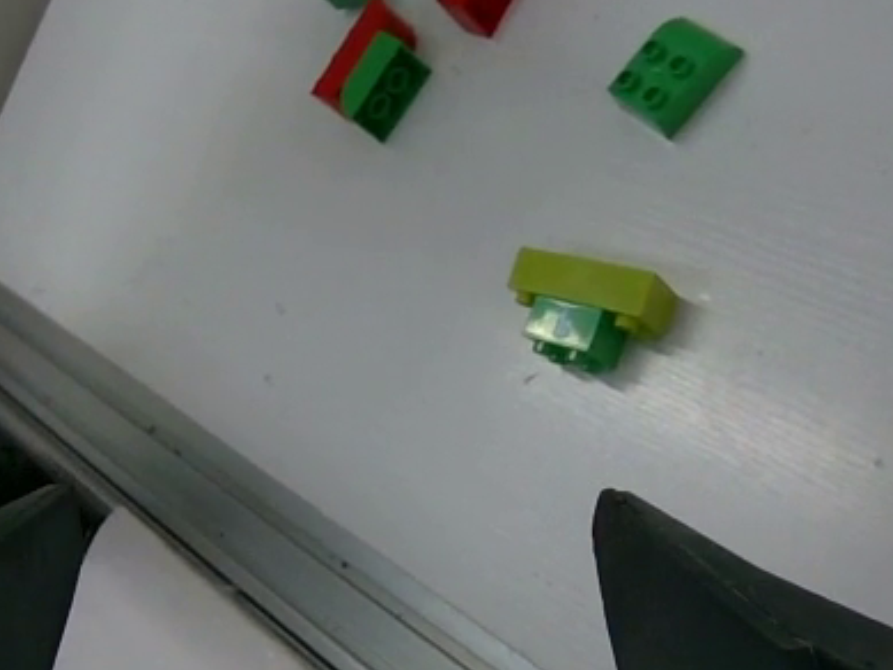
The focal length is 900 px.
If the robot grabbed the yellow-green brick at pixel (620,290) when it meant to grab the dark green brick at pixel (386,79), did it err to the left or right?
=> right
If the arm picks up objects in order from the right of the image to the left, which does it grab first, the yellow-green brick at pixel (620,290) or the dark green brick at pixel (386,79)?
=> the yellow-green brick
